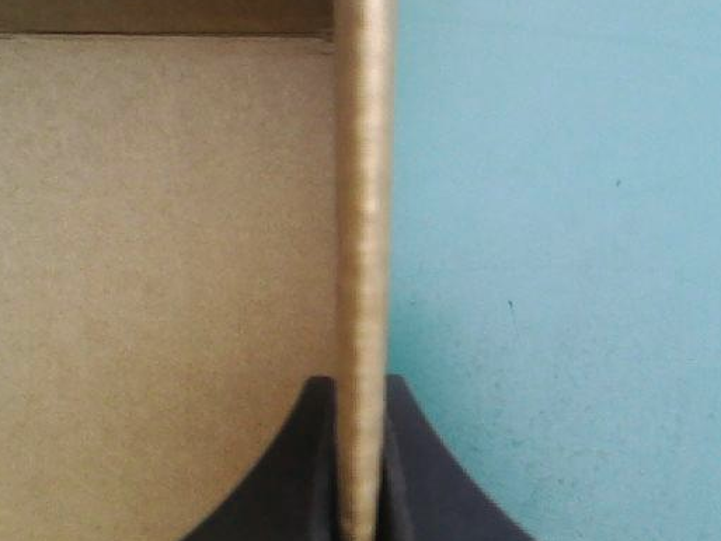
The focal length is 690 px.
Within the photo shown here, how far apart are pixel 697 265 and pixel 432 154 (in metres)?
0.147

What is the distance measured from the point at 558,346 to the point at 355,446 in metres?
0.290

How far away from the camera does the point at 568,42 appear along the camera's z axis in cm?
39.3

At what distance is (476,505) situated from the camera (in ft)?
0.270

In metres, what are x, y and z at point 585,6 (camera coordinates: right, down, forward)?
(0.129, -0.152, 0.397)

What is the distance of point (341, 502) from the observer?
8.7 cm

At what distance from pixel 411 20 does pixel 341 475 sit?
1.194 ft

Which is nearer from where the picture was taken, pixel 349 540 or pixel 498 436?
pixel 349 540

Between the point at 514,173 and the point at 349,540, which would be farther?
the point at 514,173

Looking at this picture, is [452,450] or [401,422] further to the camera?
[452,450]

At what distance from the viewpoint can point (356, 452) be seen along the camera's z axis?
0.278ft

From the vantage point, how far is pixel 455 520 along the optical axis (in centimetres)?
7.8

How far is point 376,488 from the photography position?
8.7 centimetres

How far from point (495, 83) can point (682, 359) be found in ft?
0.577

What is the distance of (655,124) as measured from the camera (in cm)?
37.7

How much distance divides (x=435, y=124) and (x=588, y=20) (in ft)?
0.347

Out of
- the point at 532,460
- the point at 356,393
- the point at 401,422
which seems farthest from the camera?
the point at 532,460

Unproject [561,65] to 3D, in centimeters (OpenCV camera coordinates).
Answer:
(11.3, -11.6, 39.0)

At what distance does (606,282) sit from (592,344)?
3.3cm

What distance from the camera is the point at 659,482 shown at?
0.337 meters

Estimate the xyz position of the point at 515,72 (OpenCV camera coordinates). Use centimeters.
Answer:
(8.8, -11.3, 39.2)

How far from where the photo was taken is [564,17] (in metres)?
0.397

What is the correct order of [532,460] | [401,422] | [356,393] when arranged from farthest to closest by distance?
[532,460] → [401,422] → [356,393]
